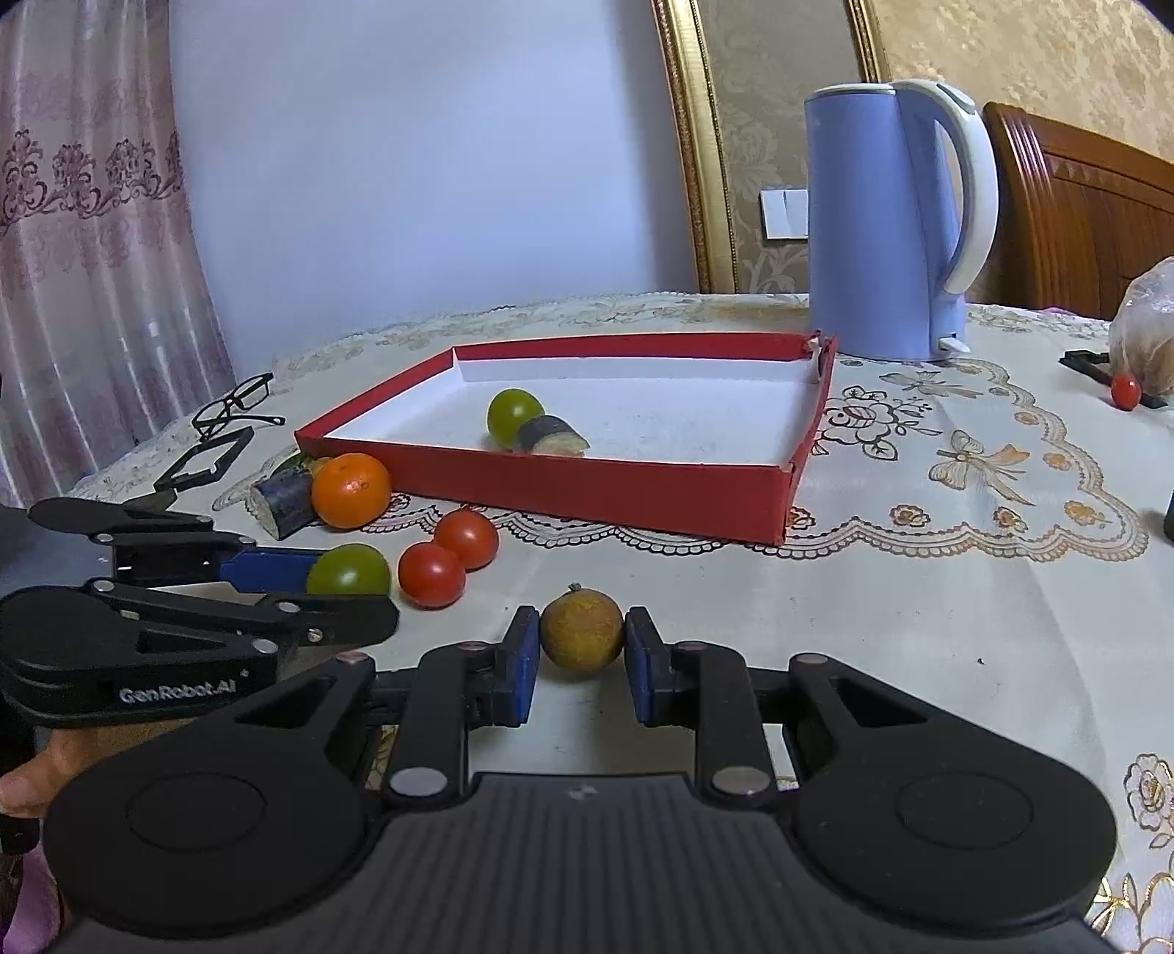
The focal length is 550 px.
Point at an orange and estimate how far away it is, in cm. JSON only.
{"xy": [351, 490], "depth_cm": 27.2}
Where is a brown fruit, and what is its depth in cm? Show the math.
Location: (582, 630)
Opposite edges: (550, 659), (616, 602)
Size in the image = √((616 - 550)² + (659 - 602)²) = 87 px
Actual size ≈ 2.2 cm
Depth = focal length · actual size / size in the image = 550 · 2.2 / 87 = 13.9 cm
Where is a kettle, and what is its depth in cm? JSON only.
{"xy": [881, 221], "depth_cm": 34.1}
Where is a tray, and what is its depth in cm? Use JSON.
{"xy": [624, 492], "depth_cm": 22.8}
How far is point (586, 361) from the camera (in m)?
0.421
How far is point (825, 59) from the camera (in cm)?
67.0
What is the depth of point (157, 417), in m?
1.085
